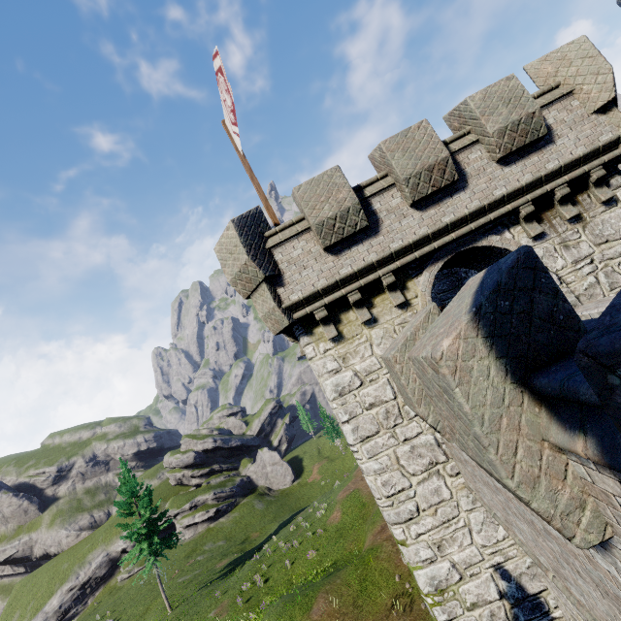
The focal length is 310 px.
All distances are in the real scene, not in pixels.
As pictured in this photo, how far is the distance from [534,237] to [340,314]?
18.1ft

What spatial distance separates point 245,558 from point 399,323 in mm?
41421

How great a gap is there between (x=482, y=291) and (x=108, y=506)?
290 ft

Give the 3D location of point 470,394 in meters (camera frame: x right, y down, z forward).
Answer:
(1.35, 0.71, 2.63)

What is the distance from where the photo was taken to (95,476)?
71.6 m

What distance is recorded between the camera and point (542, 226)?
827cm

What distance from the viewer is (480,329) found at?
2.70 metres

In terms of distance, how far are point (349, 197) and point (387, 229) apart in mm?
1314

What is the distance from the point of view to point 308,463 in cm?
6606

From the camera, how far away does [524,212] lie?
804cm

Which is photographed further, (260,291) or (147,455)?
(147,455)

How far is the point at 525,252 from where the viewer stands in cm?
276

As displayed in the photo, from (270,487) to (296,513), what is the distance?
2075 cm

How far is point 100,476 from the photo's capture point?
236ft

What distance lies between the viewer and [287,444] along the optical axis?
242 feet

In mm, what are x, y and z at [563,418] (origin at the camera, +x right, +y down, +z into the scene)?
(1870, 800, 2297)

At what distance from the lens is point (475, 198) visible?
319 inches

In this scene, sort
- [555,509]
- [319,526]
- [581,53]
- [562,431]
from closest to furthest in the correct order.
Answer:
[562,431], [555,509], [581,53], [319,526]

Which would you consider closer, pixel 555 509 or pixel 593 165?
pixel 555 509

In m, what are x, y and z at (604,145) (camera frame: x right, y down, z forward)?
(7.47, -4.21, 7.90)

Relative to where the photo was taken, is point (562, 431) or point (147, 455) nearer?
point (562, 431)

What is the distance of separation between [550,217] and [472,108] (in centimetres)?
355

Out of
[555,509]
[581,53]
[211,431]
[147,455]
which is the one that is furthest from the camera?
[147,455]
